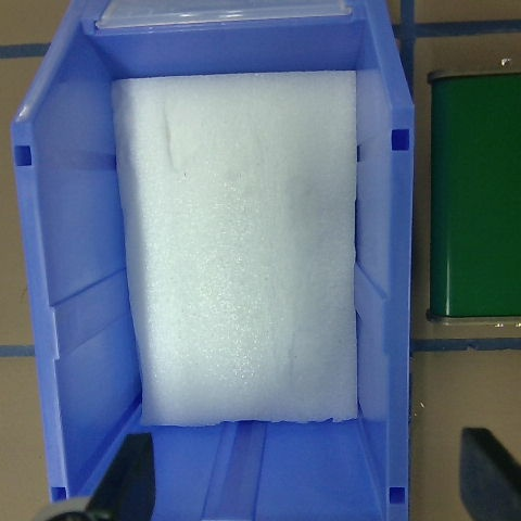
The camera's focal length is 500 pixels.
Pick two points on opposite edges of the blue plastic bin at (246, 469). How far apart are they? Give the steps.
Actual size ~ 20.2 cm
Opposite edges: (27, 260), (409, 260)
Apparent size = 409 - 27 = 382 px
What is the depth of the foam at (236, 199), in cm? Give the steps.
Actual size ~ 25.2 cm
Opposite edges: (233, 75), (244, 419)
Apparent size = sqrt((244 - 233)**2 + (419 - 75)**2) = 344 px
Distance from the camera = focal length * actual size / apparent size = 500 * 25.2 / 344 = 36.6 cm
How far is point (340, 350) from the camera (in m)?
0.37
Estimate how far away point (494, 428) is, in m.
0.41
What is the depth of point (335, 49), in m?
0.33
